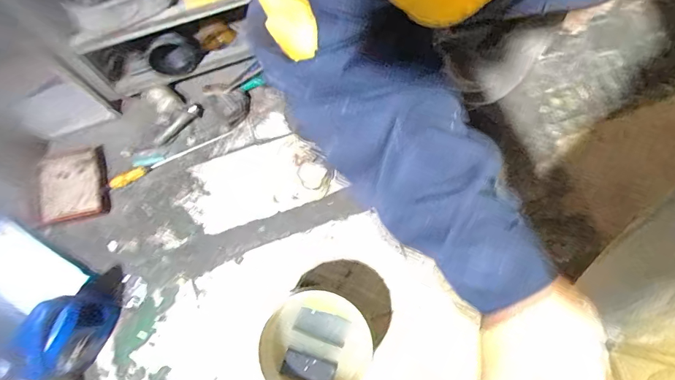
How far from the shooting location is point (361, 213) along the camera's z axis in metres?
1.33

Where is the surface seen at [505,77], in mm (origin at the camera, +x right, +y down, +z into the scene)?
(367, -246, 936)

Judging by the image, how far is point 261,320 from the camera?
129.7 cm

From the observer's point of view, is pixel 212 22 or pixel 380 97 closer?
pixel 380 97

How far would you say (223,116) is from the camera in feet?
4.54

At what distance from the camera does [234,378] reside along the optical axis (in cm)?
127.2

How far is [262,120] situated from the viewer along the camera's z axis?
1.40 m

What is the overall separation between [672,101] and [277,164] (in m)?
1.36

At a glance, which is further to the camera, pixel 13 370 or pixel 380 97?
pixel 13 370

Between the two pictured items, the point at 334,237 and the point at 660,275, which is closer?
the point at 660,275

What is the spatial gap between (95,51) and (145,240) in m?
0.58

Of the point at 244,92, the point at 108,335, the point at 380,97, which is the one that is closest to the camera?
the point at 380,97

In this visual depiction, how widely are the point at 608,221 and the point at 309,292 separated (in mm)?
1062

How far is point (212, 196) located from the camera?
1.37m

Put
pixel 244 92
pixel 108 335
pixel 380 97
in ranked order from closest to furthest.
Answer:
pixel 380 97, pixel 108 335, pixel 244 92

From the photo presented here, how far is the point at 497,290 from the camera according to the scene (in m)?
0.28

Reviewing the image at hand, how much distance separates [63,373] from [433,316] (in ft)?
3.31

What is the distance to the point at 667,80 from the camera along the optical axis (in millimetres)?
1477

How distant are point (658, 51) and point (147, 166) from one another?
70.36 inches

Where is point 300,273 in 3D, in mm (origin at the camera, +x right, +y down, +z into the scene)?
(-110, 248, 1275)

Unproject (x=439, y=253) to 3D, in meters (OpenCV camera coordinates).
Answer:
(0.073, 0.046, 0.307)

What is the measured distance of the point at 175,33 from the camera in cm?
120.0

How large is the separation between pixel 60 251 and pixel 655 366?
1458 millimetres
